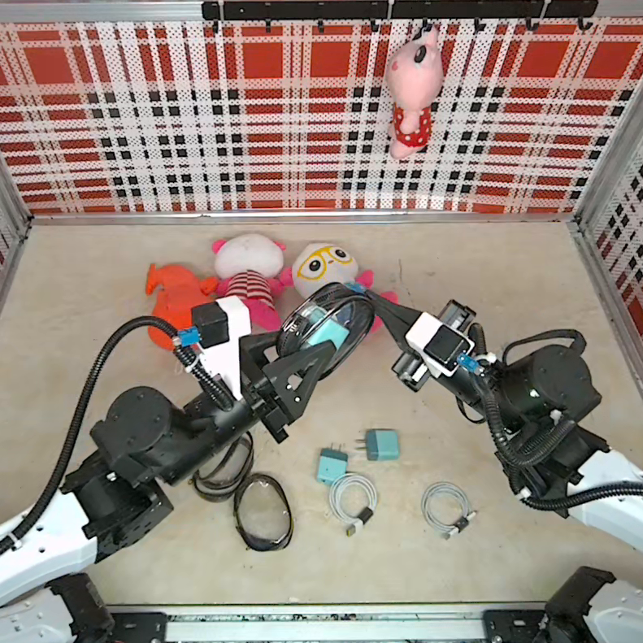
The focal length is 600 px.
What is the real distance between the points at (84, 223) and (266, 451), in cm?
65.9
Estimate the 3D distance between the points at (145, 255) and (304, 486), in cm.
55.6
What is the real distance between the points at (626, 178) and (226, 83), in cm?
77.9
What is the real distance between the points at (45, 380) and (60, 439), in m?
0.466
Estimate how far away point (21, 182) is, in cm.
120.5
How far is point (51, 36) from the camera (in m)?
0.964
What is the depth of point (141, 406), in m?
0.501
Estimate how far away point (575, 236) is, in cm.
122.7
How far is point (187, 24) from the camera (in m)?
0.958
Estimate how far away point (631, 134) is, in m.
1.080
